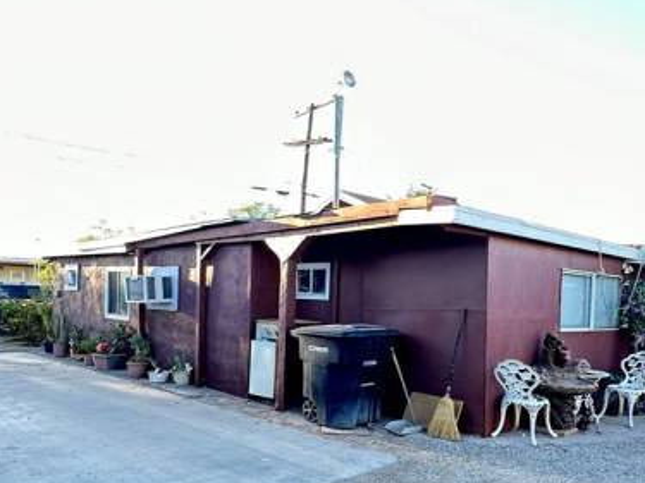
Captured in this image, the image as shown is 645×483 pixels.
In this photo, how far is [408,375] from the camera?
23.4ft

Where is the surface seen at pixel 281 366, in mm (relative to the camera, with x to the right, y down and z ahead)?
(-525, 1724, 7753)

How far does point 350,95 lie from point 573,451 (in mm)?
6528

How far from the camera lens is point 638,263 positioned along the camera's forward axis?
8.80 metres

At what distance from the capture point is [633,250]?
8.60 m

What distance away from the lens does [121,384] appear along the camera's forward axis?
989cm

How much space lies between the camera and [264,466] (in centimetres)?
512

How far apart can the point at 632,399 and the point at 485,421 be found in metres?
2.28

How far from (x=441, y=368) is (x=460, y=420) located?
65 centimetres

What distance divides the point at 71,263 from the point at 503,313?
11.6m

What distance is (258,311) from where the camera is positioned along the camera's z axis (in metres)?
8.80

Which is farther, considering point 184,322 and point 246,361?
point 184,322

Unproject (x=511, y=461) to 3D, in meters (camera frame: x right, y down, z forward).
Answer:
(1.83, 2.12, 5.24)

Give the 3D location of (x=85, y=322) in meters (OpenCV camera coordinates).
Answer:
(-5.46, 1.97, 13.93)

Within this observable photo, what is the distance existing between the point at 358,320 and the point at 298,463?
3130 millimetres

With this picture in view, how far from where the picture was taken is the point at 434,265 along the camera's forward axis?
6.95 m

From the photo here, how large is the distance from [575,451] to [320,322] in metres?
4.11

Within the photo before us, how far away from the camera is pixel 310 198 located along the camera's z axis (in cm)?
1051

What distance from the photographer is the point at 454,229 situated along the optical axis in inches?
239
